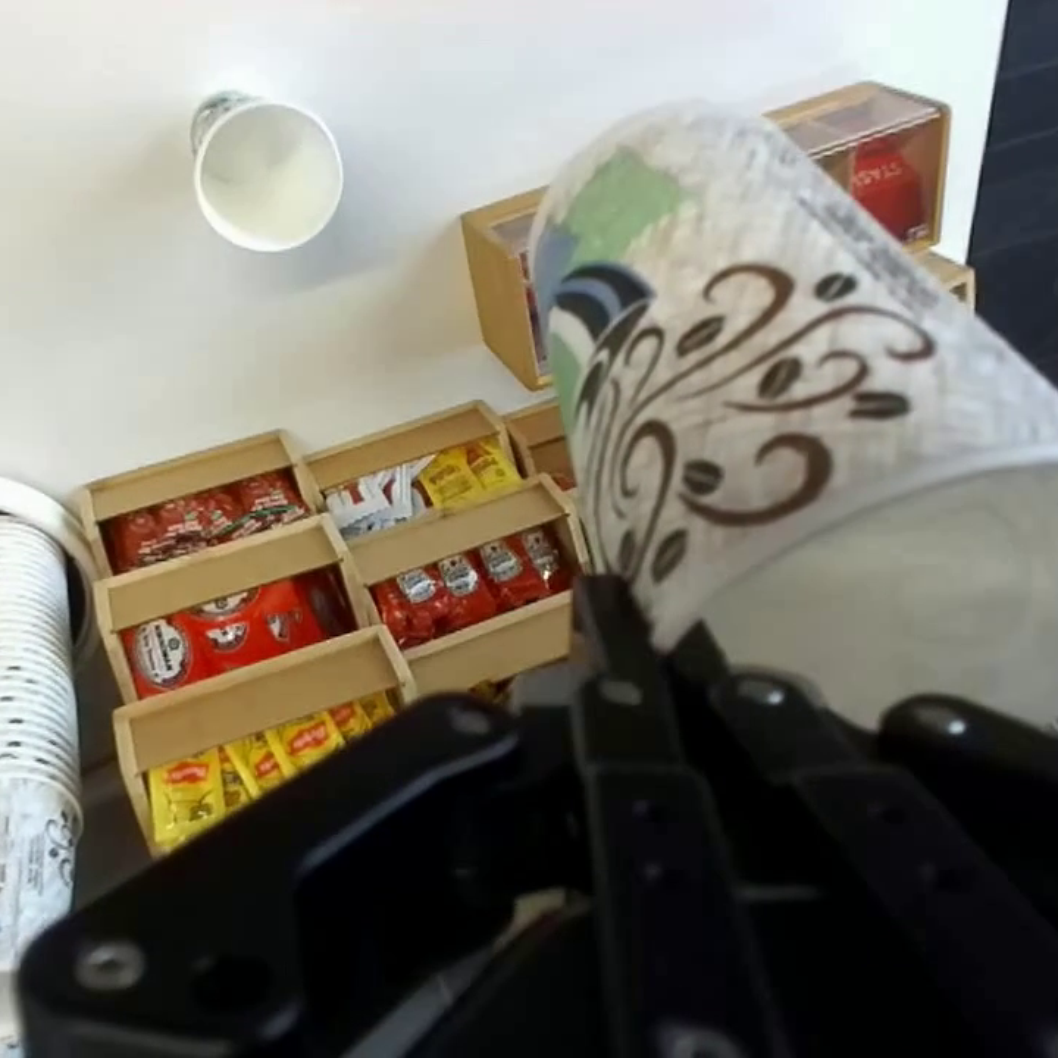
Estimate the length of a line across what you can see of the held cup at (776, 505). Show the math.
True size ≈ 6.4 cm
Opposite edges: (657, 647), (952, 298)
Apparent size = √((952 - 657)² + (647 - 298)²) = 457 px
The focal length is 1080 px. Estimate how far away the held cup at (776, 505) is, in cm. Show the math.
Distance = focal length × true size / apparent size = 1080 × 6.4 / 457 = 15.1 cm
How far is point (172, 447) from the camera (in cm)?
83.3
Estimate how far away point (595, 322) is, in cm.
17.5
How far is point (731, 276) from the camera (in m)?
0.159
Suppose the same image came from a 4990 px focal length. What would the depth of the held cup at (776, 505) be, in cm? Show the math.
Distance = focal length × true size / apparent size = 4990 × 6.4 / 457 = 69.9 cm
